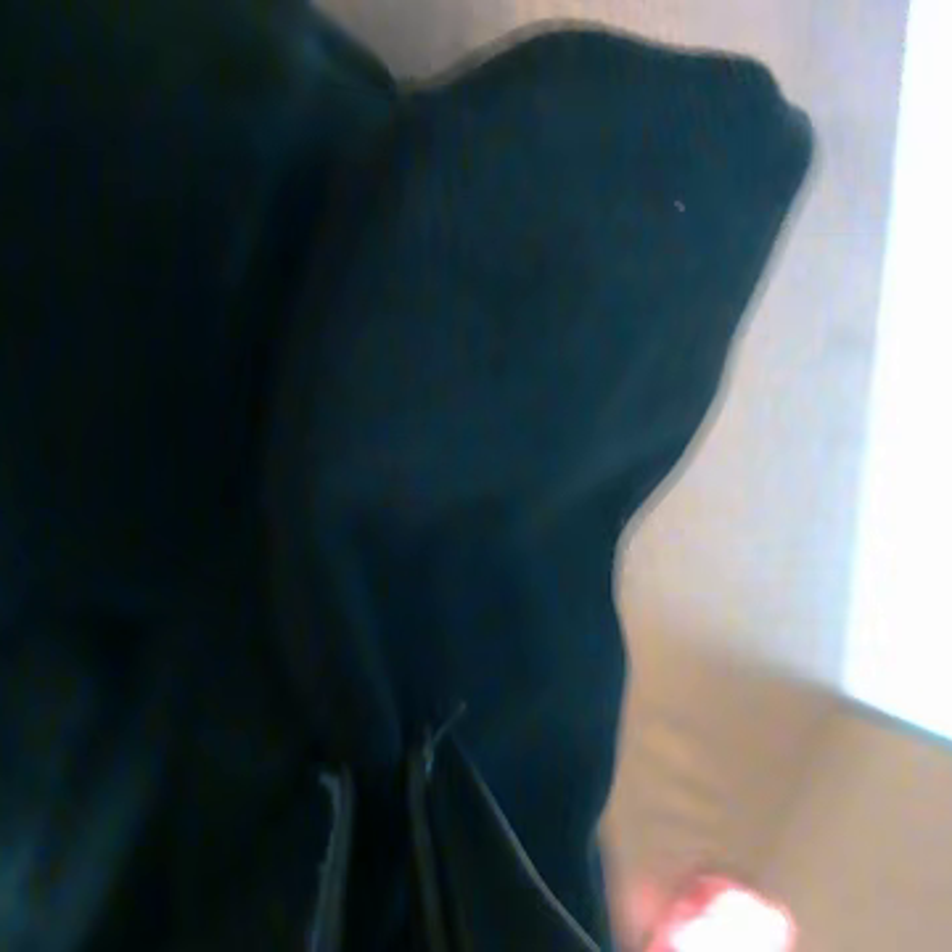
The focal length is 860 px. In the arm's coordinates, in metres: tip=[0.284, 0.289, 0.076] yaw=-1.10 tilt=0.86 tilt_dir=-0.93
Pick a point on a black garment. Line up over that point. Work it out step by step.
Black garment: at (133, 366)
Going straight down, the gripper lands at: (79, 613)
Gap right in the image ≈ 0.015 m
Gap up in the image ≈ 0.037 m
Image right, in the arm's axes = (cos(yaw), sin(yaw)) = (cos(-1.10), sin(-1.10)) = (0.454, -0.891)
Image up, in the arm's axes = (-sin(yaw), cos(yaw)) = (0.891, 0.454)
Move = gap right · image right + gap up · image up = 0.015 · (0.454, -0.891) + 0.037 · (0.891, 0.454) = (0.040, 0.003) m
New position = tip + move = (0.284, 0.289) + (0.040, 0.003) = (0.324, 0.292) m
Distance to move = √(0.040² + 0.003²) = 0.040 m
Lined up to begin with (within 0.02 m)? 0.040 ≥ 0.02, so no
